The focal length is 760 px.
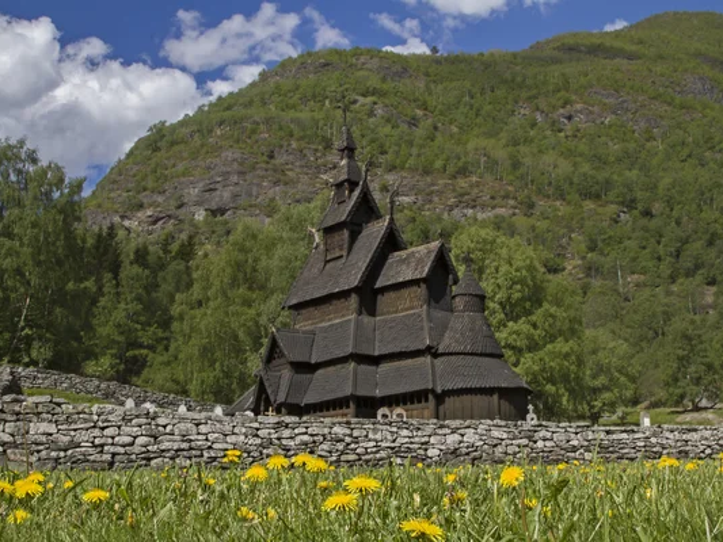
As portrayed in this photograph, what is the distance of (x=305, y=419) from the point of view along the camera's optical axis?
1694 cm

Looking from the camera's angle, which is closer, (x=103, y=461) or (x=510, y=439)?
(x=103, y=461)

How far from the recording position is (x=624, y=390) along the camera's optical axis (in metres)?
65.2

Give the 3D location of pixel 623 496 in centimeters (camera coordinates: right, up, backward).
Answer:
(164, -142, -474)

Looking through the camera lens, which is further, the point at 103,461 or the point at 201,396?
the point at 201,396

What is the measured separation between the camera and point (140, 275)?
77.7 meters

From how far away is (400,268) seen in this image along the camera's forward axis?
35695 mm

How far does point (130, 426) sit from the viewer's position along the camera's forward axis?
15189 mm

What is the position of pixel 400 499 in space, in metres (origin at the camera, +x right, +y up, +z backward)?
(0.26, -1.50, -5.00)

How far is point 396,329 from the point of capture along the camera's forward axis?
3429 centimetres

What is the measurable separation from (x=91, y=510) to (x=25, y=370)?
38303 mm

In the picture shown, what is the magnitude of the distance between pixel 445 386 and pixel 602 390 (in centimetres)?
3789

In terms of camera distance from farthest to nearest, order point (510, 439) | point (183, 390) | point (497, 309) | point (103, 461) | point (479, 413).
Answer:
1. point (183, 390)
2. point (497, 309)
3. point (479, 413)
4. point (510, 439)
5. point (103, 461)

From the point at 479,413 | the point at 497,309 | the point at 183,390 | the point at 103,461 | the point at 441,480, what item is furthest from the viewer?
the point at 183,390

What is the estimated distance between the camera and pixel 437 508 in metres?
4.03

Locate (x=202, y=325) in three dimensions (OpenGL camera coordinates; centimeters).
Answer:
(-1068, -370, -5129)

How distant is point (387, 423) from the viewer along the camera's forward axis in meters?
18.0

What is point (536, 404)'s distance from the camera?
4556 centimetres

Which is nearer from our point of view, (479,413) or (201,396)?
(479,413)

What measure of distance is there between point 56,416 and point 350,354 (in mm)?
19326

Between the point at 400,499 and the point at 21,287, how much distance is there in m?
52.5

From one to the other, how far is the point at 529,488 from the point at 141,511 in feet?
8.87

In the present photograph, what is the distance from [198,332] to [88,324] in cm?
1249
